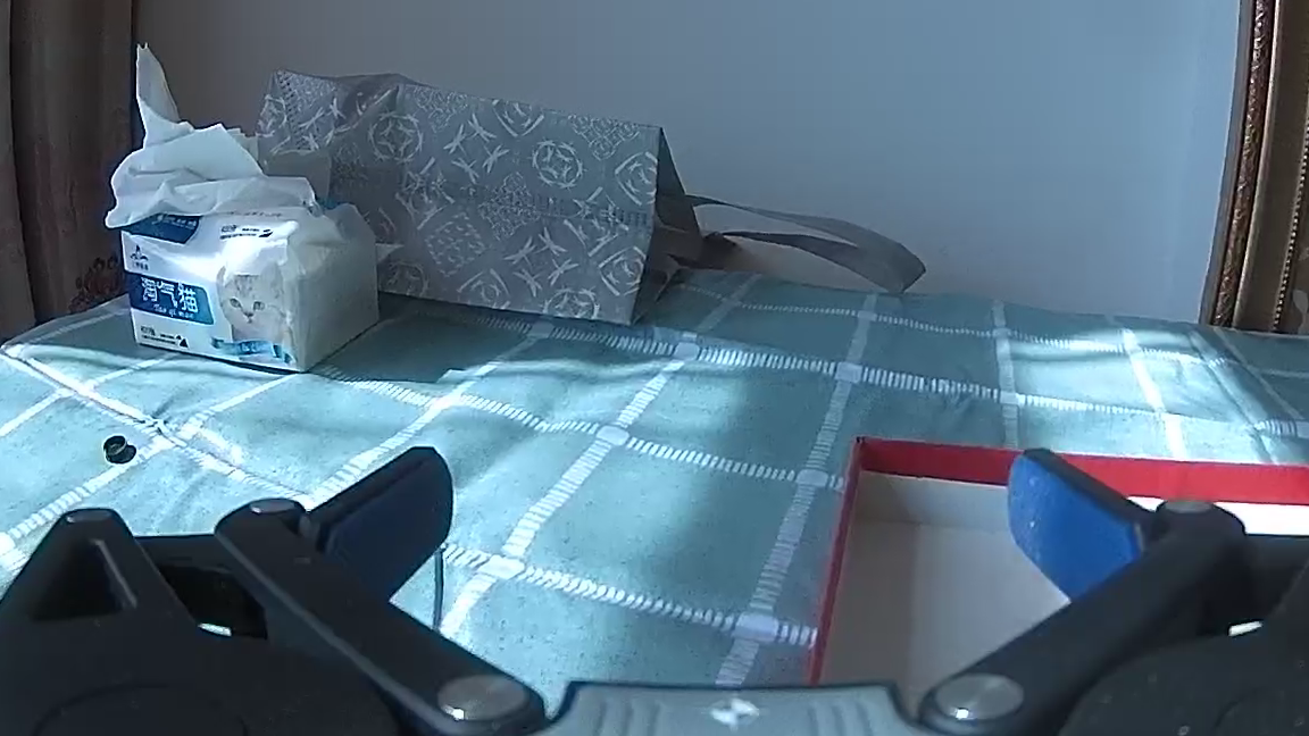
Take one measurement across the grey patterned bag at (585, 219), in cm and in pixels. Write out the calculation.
Actual size ≈ 11.5 cm
Endpoints: (567, 315), (606, 118)
Apparent size = √((606 − 567)² + (315 − 118)²) = 201 px
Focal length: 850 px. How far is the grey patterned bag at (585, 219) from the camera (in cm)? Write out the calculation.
Depth = focal length × actual size ÷ apparent size = 850 × 11.5 ÷ 201 = 48.6 cm
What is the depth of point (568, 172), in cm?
49.2
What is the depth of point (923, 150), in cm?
71.5
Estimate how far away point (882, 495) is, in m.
0.310
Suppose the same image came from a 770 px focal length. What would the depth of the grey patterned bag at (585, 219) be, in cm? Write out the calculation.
Depth = focal length × actual size ÷ apparent size = 770 × 11.5 ÷ 201 = 44.1 cm
